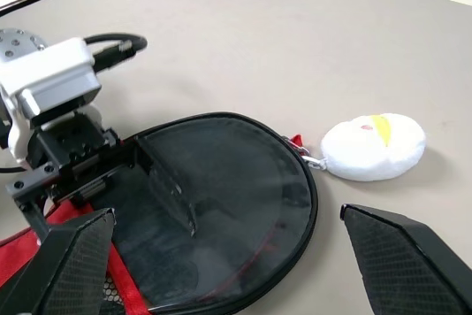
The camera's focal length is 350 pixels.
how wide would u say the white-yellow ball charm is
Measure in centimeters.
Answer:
4.8 cm
